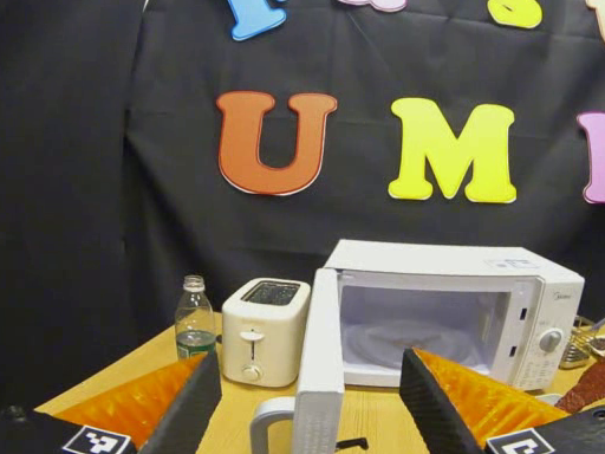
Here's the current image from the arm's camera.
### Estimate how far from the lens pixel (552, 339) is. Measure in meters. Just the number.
0.449

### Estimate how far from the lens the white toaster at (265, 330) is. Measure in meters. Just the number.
0.539

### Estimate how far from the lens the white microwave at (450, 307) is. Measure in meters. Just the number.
0.585

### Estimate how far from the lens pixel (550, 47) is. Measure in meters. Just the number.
0.798

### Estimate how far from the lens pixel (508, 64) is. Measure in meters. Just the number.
0.831

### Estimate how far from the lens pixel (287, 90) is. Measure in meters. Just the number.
0.908

